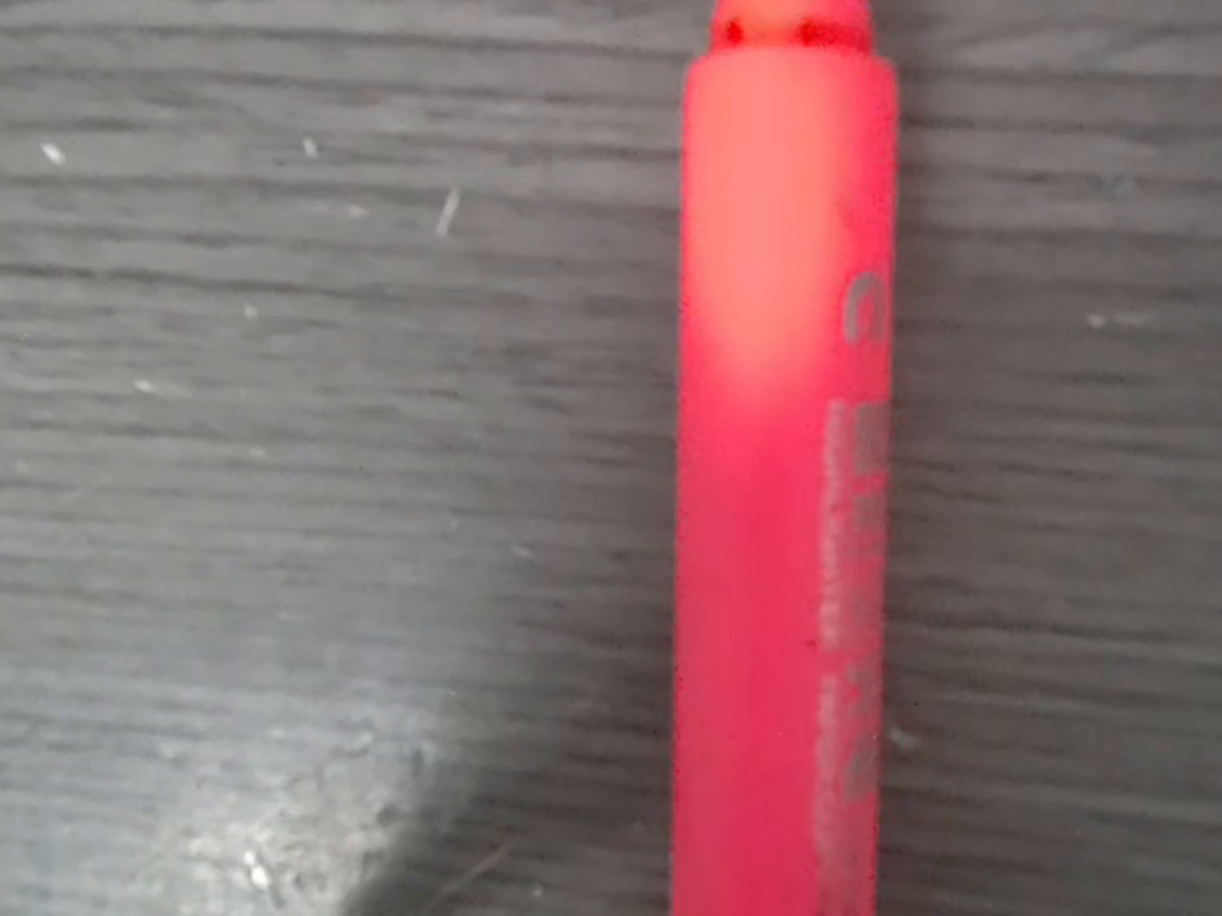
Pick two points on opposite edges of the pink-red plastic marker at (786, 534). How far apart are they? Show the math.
Actual size ≈ 1.4 cm
Endpoints: (676, 532), (886, 536)
Size in the image = √((886 - 676)² + (536 - 532)²) = 210 px
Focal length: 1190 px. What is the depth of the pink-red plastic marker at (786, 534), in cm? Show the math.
Depth = focal length · actual size / size in the image = 1190 · 1.4 / 210 = 7.9 cm
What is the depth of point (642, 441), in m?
0.09
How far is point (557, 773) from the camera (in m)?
0.10
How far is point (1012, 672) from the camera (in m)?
0.09
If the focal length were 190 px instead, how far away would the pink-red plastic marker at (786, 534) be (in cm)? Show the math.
Depth = focal length · actual size / size in the image = 190 · 1.4 / 210 = 1.3 cm
